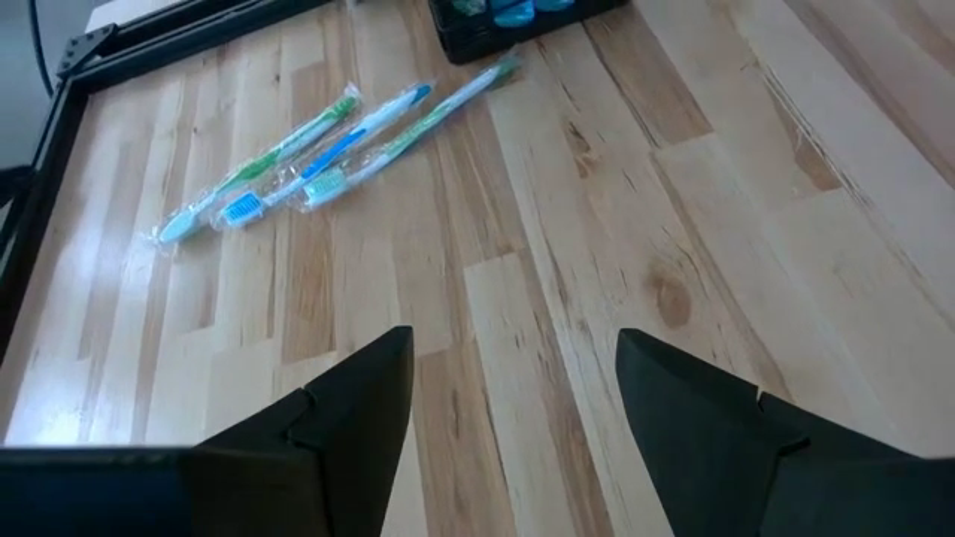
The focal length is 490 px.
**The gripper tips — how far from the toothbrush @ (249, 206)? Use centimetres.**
That's about 31.6 centimetres.

